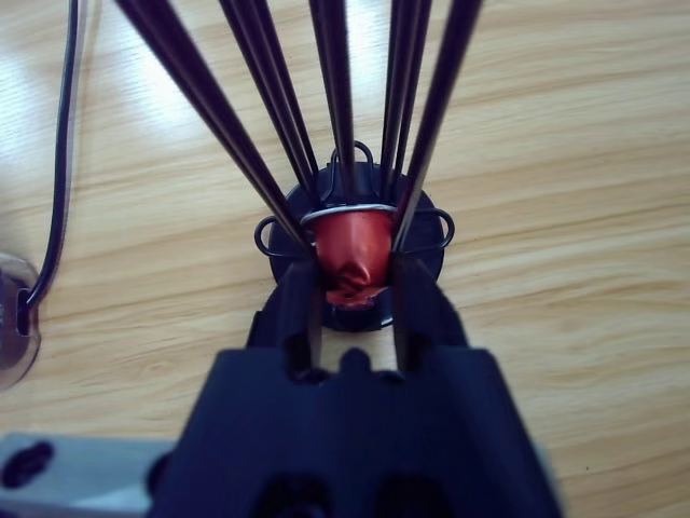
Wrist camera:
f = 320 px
**Question:** How far away from the viewer does the spot at (41, 372) sit (centimetres)?
**Answer:** I'd say 20.1 centimeters.

**Question:** What is the direct line distance between the spot at (41, 372) and the spot at (487, 207) (centimetres)?
**Answer:** Approximately 30.7 centimeters.

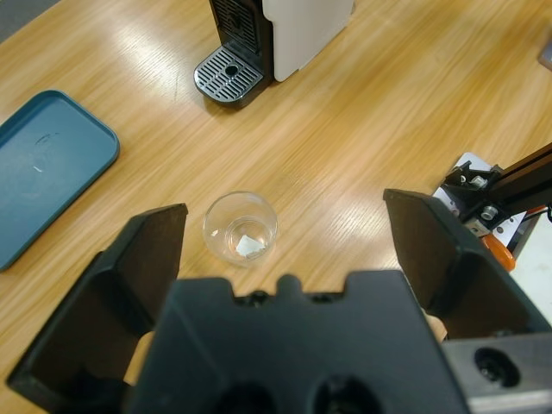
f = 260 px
**Question:** How far away from the viewer does the spot at (464, 258) sit (centimetres)?
**Answer:** I'd say 7.3 centimeters.

**Question:** What is the direct line distance between the spot at (461, 43) and the spot at (464, 258) (centimetres)?
**Answer:** Approximately 53.2 centimeters.

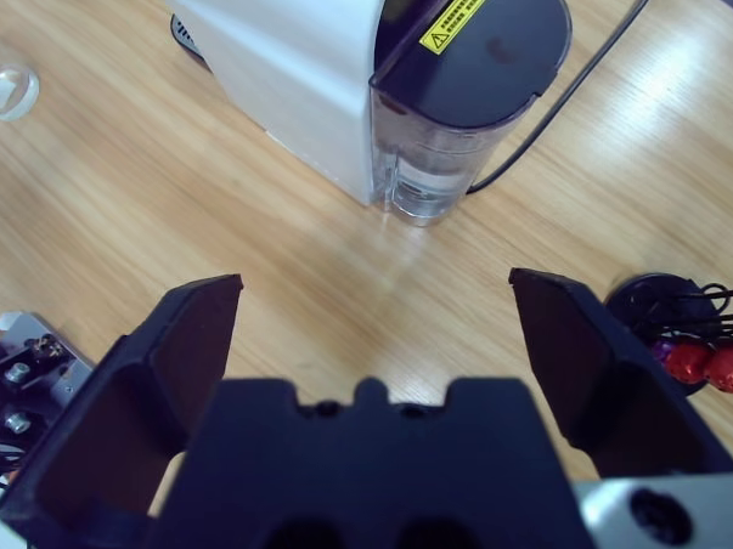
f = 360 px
**Question:** How far away from the viewer does the spot at (9, 136) sit (centimetres)?
**Answer:** I'd say 36.4 centimeters.

**Question:** What is the direct line distance between the spot at (719, 310) and the spot at (610, 446) (centimetres)?
**Answer:** Approximately 35.0 centimeters.

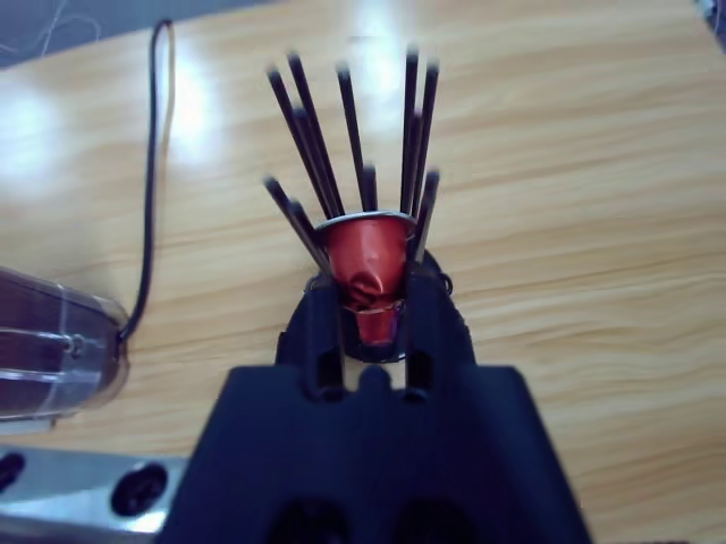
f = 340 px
**Question:** How far away from the viewer does the spot at (622, 282) sit (centimetres)?
**Answer:** I'd say 27.3 centimeters.

**Question:** What is the direct line distance between the spot at (572, 364) and the spot at (622, 282) (centimetres)?
**Answer:** Approximately 8.1 centimeters.

